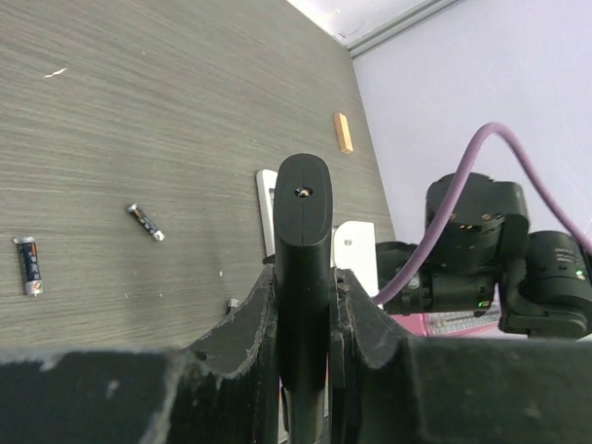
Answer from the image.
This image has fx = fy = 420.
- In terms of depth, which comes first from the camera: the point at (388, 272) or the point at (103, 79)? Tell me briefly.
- The point at (388, 272) is closest.
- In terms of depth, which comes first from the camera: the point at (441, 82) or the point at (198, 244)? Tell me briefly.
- The point at (198, 244) is closest.
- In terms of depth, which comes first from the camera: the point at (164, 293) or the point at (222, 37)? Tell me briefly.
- The point at (164, 293) is closest.
